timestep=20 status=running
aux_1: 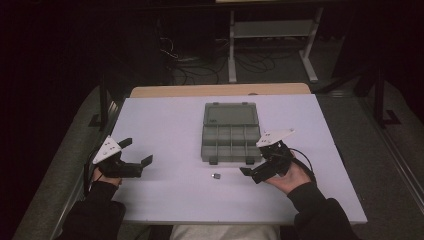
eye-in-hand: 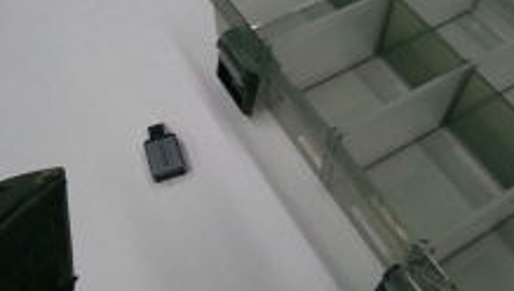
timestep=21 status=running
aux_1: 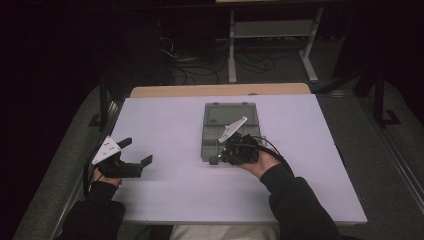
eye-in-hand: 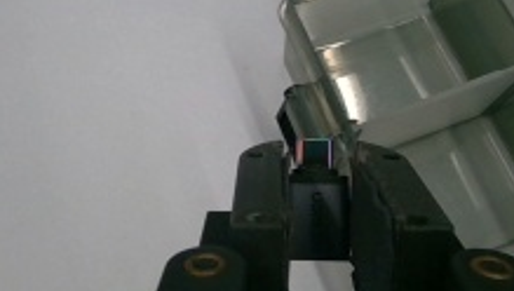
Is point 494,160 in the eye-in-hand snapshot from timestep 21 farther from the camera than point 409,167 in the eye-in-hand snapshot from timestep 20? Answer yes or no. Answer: No.
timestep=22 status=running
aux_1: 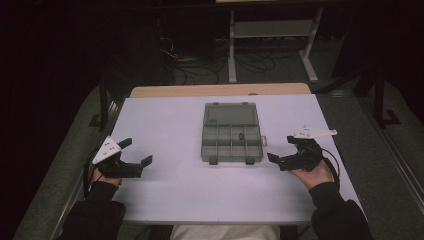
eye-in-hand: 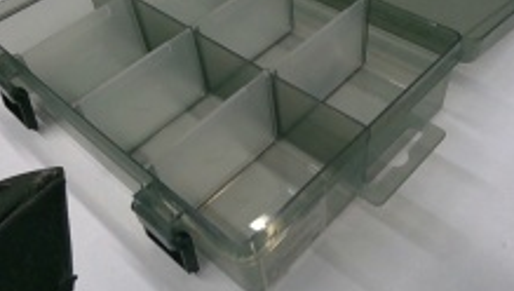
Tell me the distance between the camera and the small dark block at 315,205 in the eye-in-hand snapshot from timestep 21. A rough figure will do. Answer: 0.09 m.
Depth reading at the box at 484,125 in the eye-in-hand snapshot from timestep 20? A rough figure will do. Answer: 0.20 m.
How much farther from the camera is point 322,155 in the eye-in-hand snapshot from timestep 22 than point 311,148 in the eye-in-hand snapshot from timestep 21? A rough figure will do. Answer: 0.12 m.
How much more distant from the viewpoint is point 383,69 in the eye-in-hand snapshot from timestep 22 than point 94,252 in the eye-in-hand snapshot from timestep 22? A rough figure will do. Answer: 0.04 m.
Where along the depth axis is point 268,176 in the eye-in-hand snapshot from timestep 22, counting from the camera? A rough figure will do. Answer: 0.22 m.
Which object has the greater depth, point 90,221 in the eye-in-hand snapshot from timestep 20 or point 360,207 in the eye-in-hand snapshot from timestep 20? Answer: Point 90,221 in the eye-in-hand snapshot from timestep 20.
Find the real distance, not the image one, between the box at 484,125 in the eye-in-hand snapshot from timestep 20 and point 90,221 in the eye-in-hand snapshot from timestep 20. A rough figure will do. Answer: 0.16 m.
